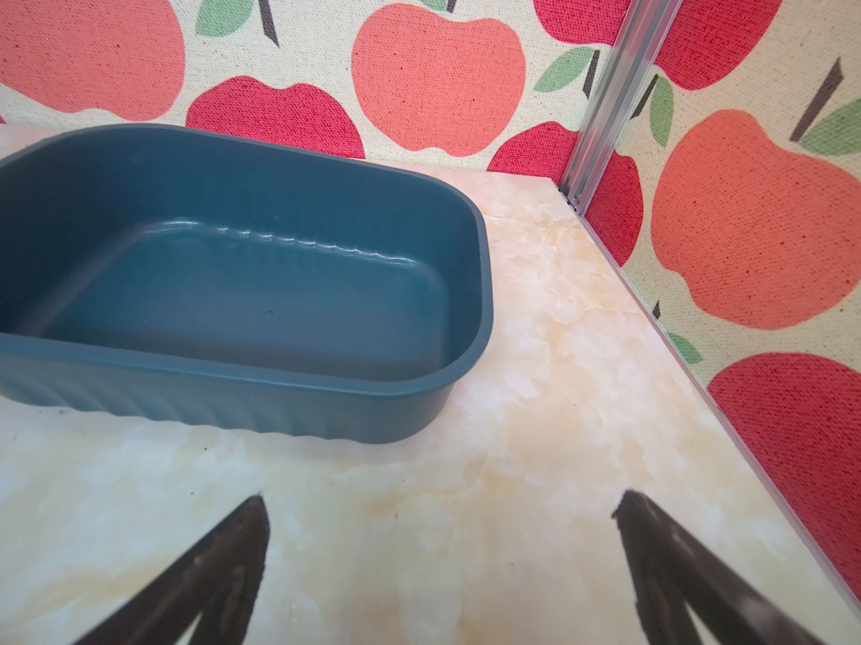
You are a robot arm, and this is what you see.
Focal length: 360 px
approach-axis distance from the jaw tips to the dark slate-blue plastic tub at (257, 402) (millimetres): 46
the dark slate-blue plastic tub offset from gripper (L/R) (millimetres; count right as positive): -69
